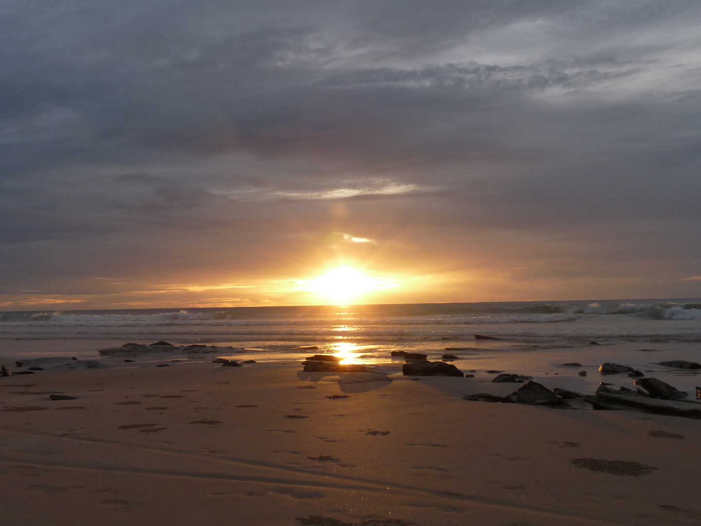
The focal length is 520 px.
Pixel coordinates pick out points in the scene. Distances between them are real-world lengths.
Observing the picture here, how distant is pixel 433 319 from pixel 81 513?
4757 centimetres

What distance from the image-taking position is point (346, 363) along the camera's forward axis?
15.2m

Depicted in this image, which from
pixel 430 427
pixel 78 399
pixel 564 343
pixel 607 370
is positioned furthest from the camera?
pixel 564 343

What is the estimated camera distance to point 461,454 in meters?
5.26

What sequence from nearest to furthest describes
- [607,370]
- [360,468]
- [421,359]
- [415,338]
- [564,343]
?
[360,468]
[607,370]
[421,359]
[564,343]
[415,338]

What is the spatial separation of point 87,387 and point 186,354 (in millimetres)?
8849

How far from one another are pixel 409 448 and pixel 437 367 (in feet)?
21.9

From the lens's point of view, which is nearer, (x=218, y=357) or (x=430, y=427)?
(x=430, y=427)

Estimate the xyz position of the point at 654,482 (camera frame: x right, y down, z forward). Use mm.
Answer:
(2645, 1912, 4484)

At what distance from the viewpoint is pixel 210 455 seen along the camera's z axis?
5.21 m

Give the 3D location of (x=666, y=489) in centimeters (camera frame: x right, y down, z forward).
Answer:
(265, 190, 432)

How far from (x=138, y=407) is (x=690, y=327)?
108 ft

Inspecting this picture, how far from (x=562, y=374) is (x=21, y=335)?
123 feet

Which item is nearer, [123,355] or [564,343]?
[123,355]

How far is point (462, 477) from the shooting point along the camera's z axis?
4.54 meters

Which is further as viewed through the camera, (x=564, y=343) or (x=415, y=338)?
(x=415, y=338)

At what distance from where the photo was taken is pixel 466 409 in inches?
302

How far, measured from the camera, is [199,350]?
20188mm

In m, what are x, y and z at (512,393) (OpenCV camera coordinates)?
(2.81, 2.26, 8.96)

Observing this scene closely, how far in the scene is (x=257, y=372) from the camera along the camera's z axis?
42.1ft

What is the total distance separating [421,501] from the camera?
3953 mm

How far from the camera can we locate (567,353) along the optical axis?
723 inches

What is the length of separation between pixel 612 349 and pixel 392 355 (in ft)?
28.4
